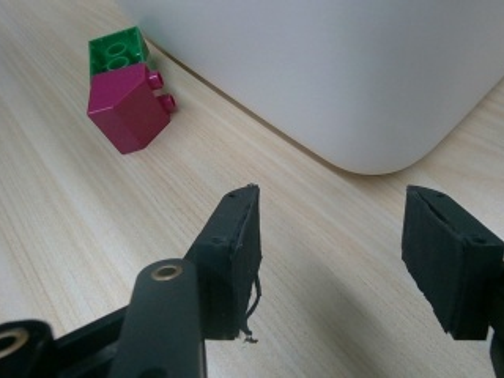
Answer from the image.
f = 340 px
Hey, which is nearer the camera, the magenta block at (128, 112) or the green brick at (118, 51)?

That's the magenta block.

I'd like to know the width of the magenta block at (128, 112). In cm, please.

About 4.1 centimeters.

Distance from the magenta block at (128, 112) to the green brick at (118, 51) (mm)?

I get 66 millimeters.

